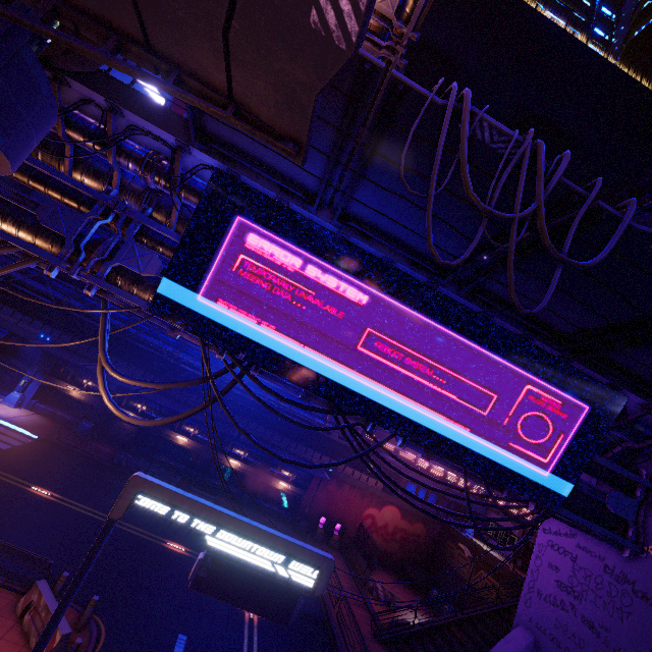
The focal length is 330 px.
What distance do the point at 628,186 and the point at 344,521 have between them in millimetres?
46567

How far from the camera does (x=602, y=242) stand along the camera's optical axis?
255 inches

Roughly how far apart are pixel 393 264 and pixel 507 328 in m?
4.21

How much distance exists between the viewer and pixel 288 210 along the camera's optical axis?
8.93 metres

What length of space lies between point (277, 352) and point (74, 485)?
1998 cm

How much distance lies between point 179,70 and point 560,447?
13002 mm

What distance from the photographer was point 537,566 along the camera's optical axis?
14.0 meters

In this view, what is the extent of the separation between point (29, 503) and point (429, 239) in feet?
75.5

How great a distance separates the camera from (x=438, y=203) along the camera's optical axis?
750cm

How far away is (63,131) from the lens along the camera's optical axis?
9328 mm

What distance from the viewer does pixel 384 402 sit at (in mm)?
9766

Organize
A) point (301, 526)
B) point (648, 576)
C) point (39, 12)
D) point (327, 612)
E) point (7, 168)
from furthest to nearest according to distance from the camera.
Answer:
point (301, 526) → point (327, 612) → point (648, 576) → point (7, 168) → point (39, 12)

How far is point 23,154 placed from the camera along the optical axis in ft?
19.0

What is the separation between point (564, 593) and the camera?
12.6m

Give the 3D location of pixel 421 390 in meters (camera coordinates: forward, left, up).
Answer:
(9.79, -2.86, -1.94)

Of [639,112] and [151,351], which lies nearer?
[151,351]

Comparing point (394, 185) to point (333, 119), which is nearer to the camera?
point (333, 119)

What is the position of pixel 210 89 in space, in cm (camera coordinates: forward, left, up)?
(316, 112, 230)

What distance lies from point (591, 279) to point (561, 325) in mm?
2460

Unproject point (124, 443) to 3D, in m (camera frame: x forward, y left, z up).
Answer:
(28.69, 17.71, -10.35)

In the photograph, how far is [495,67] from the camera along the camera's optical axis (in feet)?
175

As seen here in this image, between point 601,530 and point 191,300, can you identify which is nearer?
point 191,300

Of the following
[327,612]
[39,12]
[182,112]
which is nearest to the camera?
[39,12]
